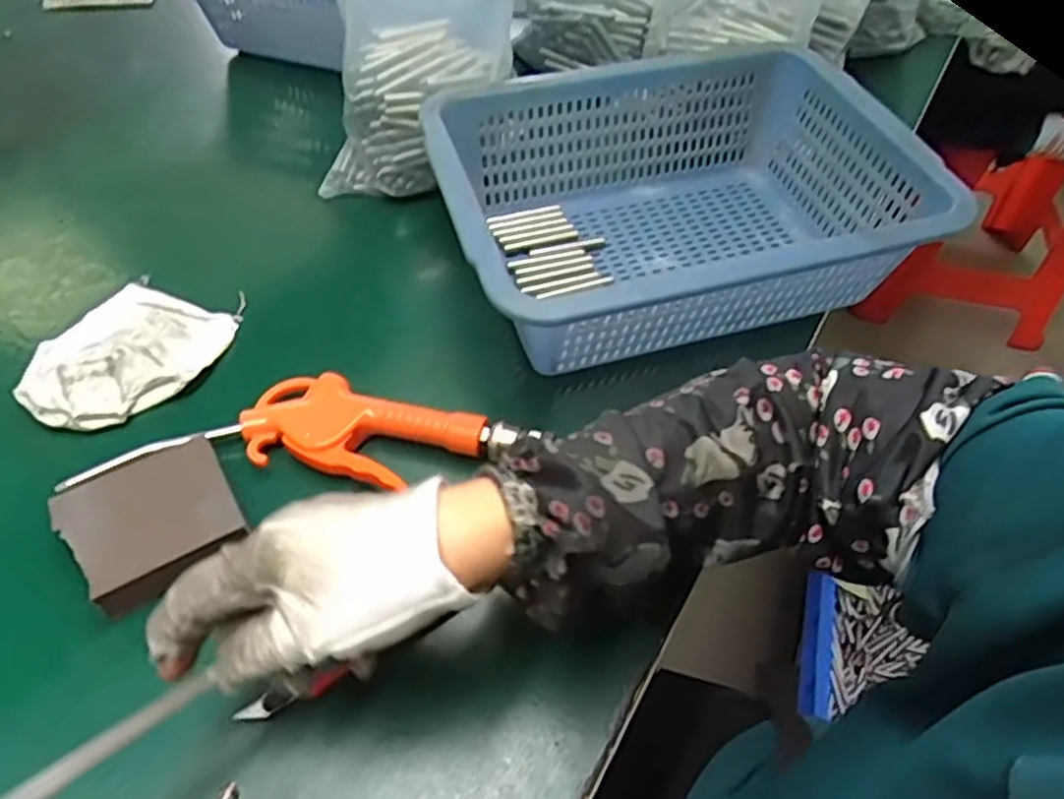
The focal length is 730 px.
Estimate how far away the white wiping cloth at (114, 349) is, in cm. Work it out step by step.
Opposite edges: (35, 420), (201, 307)
Actual size ≈ 12.7 cm
Size in pixels = √((201 − 35)² + (420 − 307)²) = 201 px
Distance = focal length × actual size ÷ size in pixels = 730 × 12.7 ÷ 201 = 46.1 cm
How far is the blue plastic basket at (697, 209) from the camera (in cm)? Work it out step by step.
Opposite edges: (464, 254), (927, 146)
Actual size ≈ 32.3 cm
Size in pixels = √((927 − 464)² + (254 − 146)²) = 475 px
Distance = focal length × actual size ÷ size in pixels = 730 × 32.3 ÷ 475 = 49.6 cm
